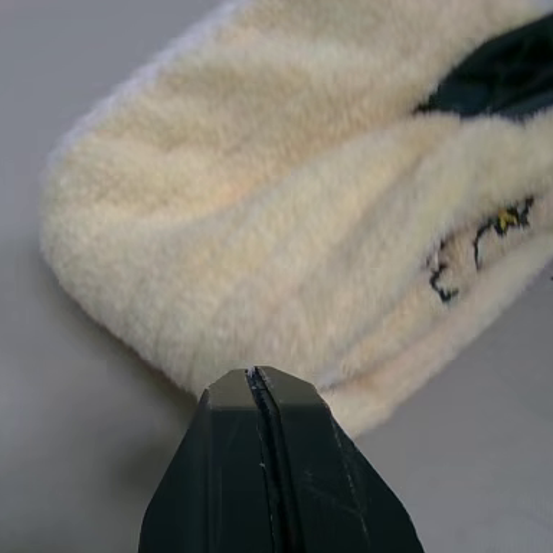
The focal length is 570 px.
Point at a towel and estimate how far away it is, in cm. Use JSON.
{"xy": [258, 208], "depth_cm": 13.2}
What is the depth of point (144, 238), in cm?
14.3
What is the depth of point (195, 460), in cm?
7.0
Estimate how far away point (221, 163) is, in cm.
15.4
